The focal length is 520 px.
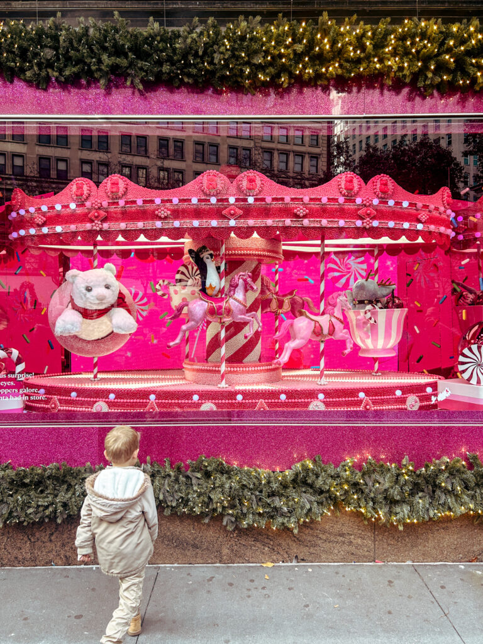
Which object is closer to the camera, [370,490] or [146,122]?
[370,490]

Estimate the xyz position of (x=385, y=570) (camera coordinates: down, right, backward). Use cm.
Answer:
(204, 119, -427)

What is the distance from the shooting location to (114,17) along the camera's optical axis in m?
6.02

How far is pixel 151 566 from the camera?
4.34 meters

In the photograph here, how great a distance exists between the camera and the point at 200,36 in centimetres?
531

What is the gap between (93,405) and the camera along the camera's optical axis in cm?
517

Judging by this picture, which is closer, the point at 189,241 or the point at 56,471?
the point at 56,471

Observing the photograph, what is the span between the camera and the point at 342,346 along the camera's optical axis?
6.13m

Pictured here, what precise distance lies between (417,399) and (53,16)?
237 inches

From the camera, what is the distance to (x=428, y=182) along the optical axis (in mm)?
5434

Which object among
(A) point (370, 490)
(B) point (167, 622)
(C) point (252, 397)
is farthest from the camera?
(C) point (252, 397)

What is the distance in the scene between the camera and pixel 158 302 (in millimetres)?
5859

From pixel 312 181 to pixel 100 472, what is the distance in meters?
3.48

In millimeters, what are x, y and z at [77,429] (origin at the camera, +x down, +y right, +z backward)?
(983, -1498, -4719)

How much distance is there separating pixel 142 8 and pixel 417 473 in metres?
5.99

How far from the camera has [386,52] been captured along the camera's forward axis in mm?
5387

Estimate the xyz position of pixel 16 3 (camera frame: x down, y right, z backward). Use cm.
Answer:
(-365, -258, -594)

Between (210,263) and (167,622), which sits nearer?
(167,622)

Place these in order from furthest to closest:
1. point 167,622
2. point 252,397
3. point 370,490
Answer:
1. point 252,397
2. point 370,490
3. point 167,622

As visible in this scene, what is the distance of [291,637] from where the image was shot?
337 cm

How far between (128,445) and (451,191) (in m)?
4.31

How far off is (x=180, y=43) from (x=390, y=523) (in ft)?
16.6

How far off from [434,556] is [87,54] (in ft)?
19.1
